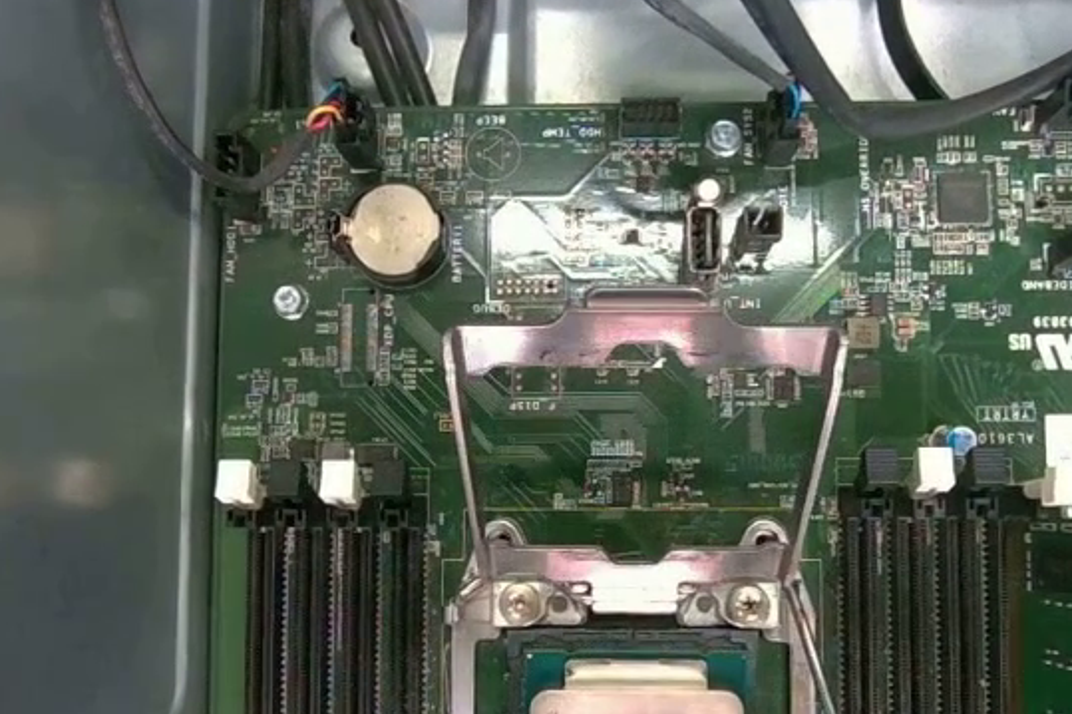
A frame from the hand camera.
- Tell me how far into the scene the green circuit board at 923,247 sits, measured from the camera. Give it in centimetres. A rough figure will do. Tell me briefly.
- The green circuit board at 923,247 is at a depth of 17 cm.
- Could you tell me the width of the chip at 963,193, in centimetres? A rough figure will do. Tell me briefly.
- To fit around the chip at 963,193, the fingers should spread 1 cm.
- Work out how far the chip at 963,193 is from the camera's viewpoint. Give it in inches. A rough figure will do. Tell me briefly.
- From the viewpoint of this photo, the chip at 963,193 is 7 in away.
